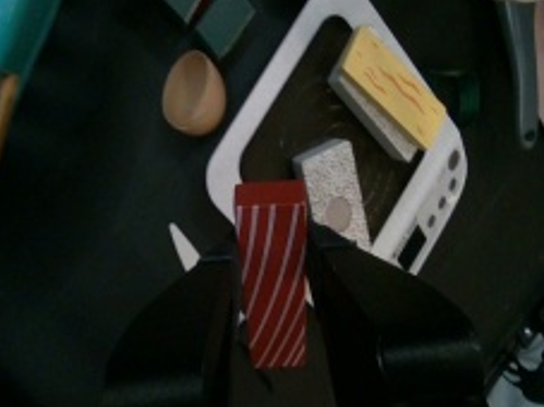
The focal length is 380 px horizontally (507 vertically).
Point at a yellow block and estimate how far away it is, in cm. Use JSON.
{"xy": [370, 63], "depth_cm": 24.0}
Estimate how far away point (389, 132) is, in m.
0.261
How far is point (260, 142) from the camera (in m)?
0.259
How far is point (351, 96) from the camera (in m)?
0.253
